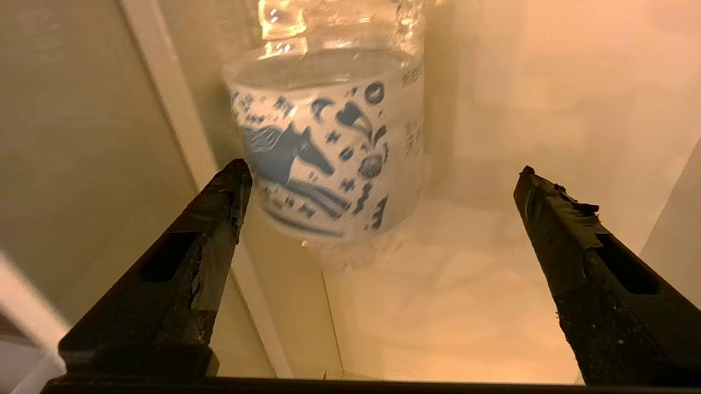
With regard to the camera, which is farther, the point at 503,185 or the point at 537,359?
the point at 537,359

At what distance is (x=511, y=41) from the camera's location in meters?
0.138

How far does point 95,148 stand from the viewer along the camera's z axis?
9.6 centimetres

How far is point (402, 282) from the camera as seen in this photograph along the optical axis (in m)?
0.233

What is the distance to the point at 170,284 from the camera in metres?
0.071

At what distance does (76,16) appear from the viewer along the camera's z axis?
0.291 feet

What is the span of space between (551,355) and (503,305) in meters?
0.064

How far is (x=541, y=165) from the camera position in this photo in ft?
0.543

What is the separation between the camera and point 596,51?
133 millimetres

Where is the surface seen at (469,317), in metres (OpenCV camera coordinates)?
(0.081, 0.081, 0.241)

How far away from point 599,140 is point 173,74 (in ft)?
0.556

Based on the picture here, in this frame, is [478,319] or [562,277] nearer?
[562,277]

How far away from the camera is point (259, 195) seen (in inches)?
5.07

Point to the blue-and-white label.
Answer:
(328,158)

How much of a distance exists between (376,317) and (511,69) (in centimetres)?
19.0

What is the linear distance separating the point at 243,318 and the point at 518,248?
15.1 cm

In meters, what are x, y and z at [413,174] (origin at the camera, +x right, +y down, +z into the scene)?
(0.022, -0.008, 0.123)

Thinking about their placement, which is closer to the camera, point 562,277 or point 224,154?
point 562,277
